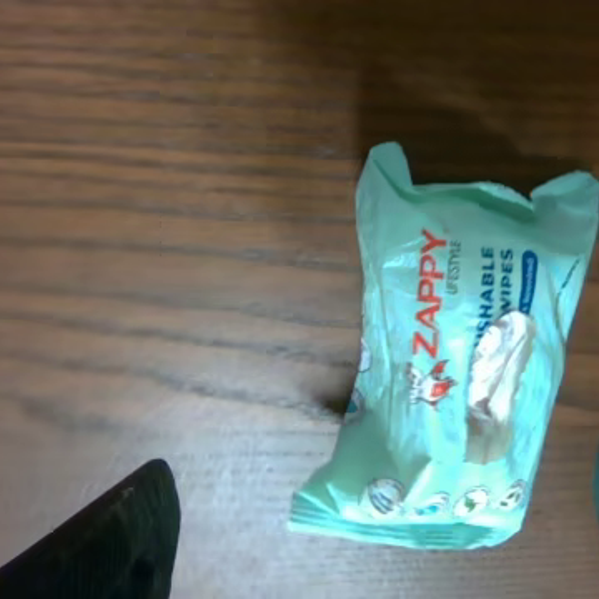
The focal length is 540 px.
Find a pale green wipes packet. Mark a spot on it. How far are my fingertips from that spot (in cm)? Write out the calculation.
Where the fingertips would meet: at (366, 495), depth ≈ 9.5 cm
Pale green wipes packet: at (475, 250), depth ≈ 13.8 cm
Ahead = object depth - fingertip depth = 13.8 - 9.5 = 4.3 cm
Right of the fingertips ≈ 2.7 cm
Down from the fingertips ≈ -4.7 cm
Straight-line distance = √(ahead² + right² + down²) = √(4.3² + 2.7² + (-4.7)²) = 6.9 cm
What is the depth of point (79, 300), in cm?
17.0
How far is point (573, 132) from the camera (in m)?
0.17
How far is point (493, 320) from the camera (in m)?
0.14
